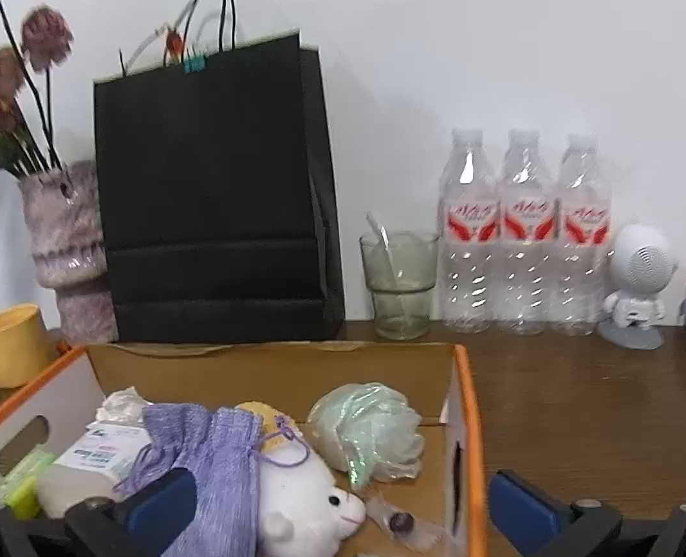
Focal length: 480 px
1. What distance separates pixel <318, 58> from the camera?
about 19.7in
2. Give the range difference of pixel <662, 385> relative to pixel <114, 419>.
about 2.6in
3. is pixel <176, 170> closer than 9in to the camera
no
4. Please compute the straight-line distance between pixel <318, 58> and pixel <662, 385>.
about 19.5in
5. Tell me if pixel <356, 404> is nearer to the camera than 5in.
no
6. Please determine how far apart pixel <176, 170> and pixel <114, 419> are.
about 10.3in
7. Is the distance from the camera to pixel <9, 202> greater than the distance to pixel <334, 105>?
yes
